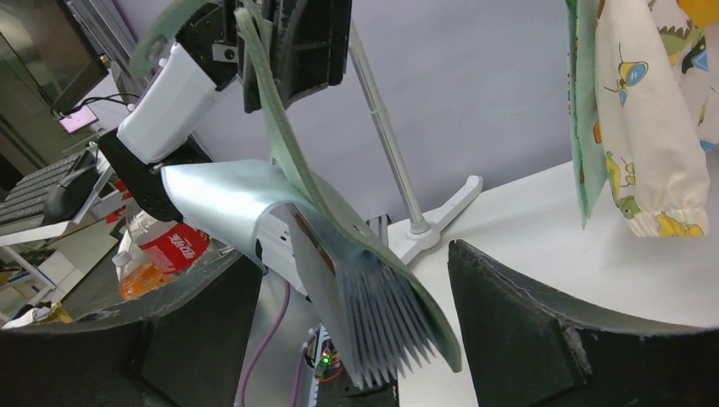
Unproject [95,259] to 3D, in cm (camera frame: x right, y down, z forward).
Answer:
(-292.4, 60.5, 405.1)

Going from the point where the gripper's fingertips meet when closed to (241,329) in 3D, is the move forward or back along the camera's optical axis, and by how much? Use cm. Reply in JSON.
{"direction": "back", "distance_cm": 3.0}

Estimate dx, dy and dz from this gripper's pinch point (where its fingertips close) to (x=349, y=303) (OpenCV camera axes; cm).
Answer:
(-0.1, 1.9, -1.8)

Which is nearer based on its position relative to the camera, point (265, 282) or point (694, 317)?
point (694, 317)

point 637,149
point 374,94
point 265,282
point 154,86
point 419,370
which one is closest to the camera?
point 637,149

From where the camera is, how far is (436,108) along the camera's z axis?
695 mm

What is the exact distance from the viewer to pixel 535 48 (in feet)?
2.06

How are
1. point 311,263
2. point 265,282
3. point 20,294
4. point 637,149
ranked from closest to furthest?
point 311,263 < point 637,149 < point 265,282 < point 20,294

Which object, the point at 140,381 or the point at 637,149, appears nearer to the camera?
the point at 140,381

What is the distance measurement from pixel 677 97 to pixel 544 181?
396 millimetres

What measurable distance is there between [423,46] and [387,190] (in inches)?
11.65

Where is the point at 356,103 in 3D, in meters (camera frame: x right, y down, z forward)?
(-0.002, -0.192, 0.699)

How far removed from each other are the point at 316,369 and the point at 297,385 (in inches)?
1.52

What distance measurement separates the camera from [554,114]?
2.246ft

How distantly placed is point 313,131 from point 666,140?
0.56 m

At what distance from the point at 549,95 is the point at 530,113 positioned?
43 millimetres

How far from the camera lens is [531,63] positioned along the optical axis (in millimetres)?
640

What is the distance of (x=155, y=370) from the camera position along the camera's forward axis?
0.07m

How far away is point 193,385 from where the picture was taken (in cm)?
8.6

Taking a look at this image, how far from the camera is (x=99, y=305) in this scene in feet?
10.25

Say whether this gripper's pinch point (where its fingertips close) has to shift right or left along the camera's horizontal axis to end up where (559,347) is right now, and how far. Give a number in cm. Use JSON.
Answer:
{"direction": "right", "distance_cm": 3.8}

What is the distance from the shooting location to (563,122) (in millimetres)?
691

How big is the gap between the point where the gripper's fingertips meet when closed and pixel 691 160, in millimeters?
315

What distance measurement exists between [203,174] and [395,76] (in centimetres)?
58.1

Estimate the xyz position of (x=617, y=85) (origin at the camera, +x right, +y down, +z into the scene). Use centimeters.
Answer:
(23.2, -10.7, 32.4)

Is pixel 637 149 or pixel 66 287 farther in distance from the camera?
pixel 66 287

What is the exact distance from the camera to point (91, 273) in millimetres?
3926
